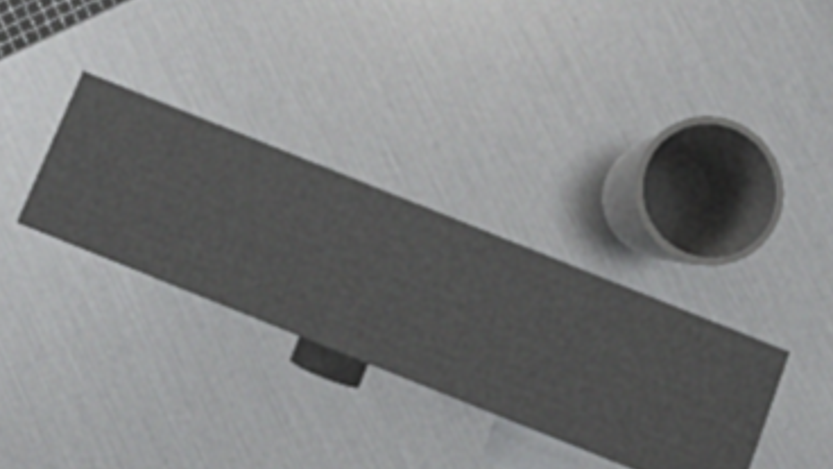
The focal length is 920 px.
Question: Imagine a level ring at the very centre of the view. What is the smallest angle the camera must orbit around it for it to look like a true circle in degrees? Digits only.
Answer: 3

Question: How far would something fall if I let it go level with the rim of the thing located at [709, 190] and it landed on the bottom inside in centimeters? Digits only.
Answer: 5.8

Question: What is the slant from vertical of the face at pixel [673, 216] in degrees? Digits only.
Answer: 90

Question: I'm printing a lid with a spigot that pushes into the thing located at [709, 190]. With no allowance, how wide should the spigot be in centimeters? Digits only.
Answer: 4.9

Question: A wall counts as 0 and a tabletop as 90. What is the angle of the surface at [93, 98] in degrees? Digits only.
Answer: 90

